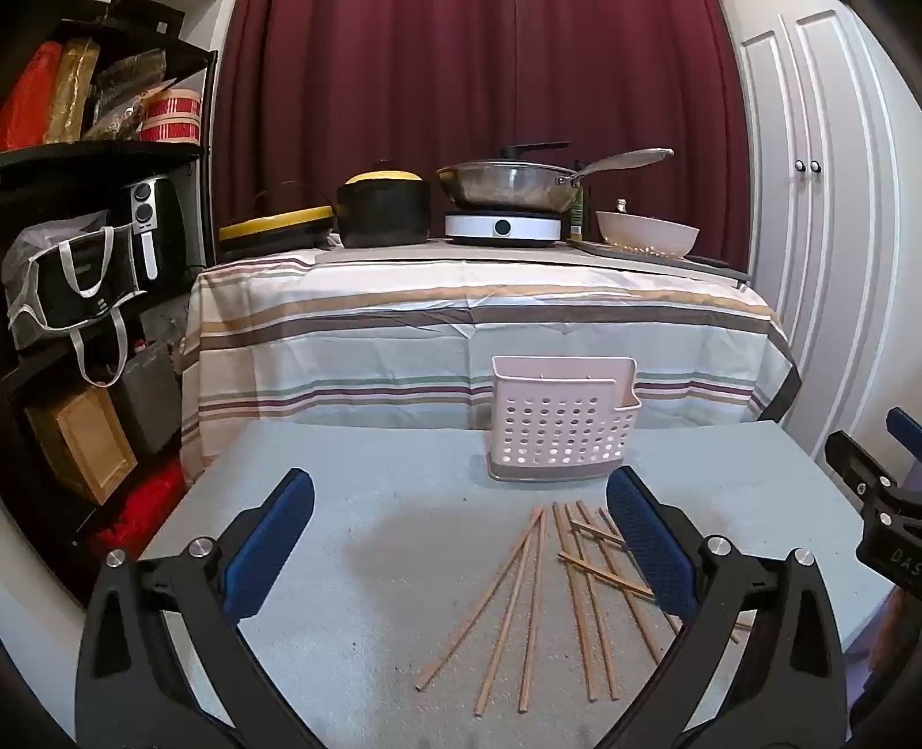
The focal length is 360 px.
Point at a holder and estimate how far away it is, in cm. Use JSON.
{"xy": [562, 418], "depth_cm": 39.2}
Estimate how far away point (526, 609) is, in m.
0.266
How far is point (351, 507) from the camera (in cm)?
38.2
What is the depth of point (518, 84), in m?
0.784
